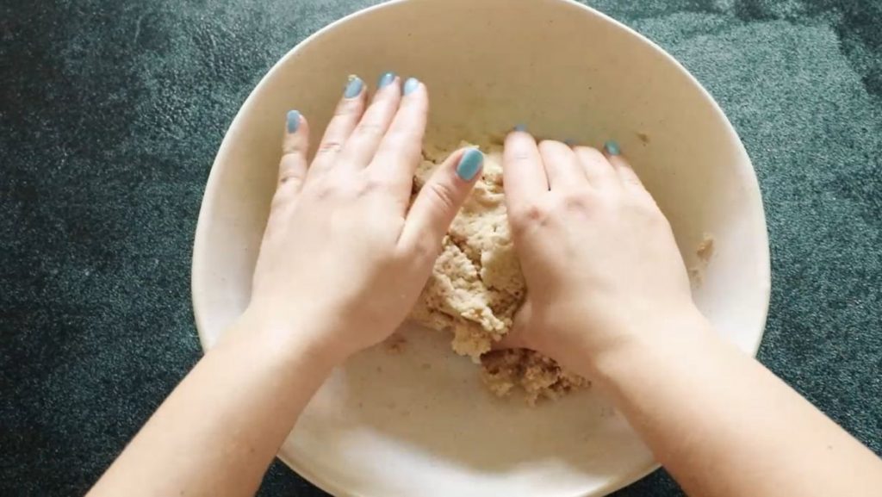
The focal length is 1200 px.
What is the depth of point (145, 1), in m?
0.963
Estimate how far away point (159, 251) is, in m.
0.907
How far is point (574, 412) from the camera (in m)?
0.750
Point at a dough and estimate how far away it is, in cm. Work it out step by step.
Position in the image: (485, 288)
Opposite edges: (444, 151), (531, 403)
Apparent size = √((531 - 444)² + (403 - 151)²) = 267 px
True size ≈ 16.5 cm
Distance from the camera = focal length × true size / apparent size = 1200 × 16.5 / 267 = 74.2 cm
